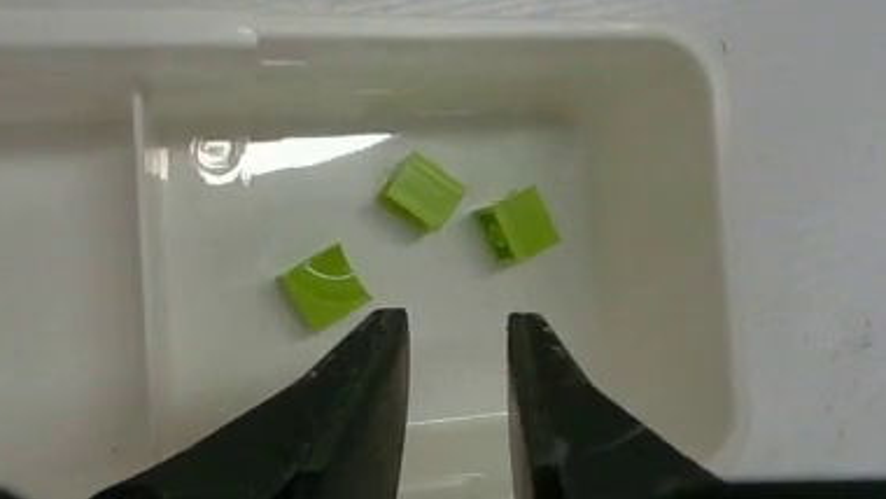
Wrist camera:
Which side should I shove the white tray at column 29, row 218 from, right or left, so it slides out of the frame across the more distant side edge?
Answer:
left
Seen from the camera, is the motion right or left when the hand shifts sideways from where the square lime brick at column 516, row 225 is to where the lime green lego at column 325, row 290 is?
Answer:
left
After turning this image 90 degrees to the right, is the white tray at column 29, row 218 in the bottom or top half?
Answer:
top
